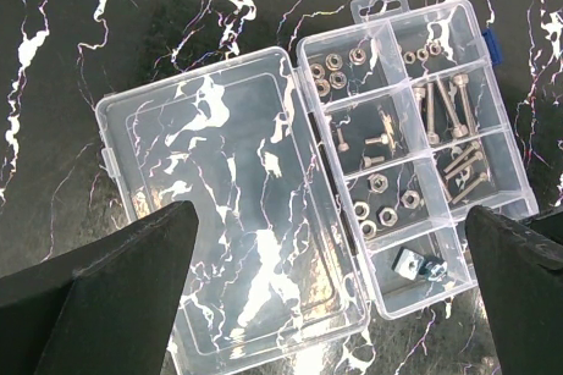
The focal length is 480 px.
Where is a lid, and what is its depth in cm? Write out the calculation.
Position in the image: (217, 136)
Endpoints: (185, 74), (277, 357)
Size in the image = √((277 - 185)² + (357 - 74)²) = 298 px
Actual size ≈ 21.2 cm
Distance from the camera = focal length × actual size / size in the image = 480 × 21.2 / 298 = 34.1 cm
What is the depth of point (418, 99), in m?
0.364
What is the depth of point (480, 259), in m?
0.139
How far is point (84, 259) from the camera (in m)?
0.094
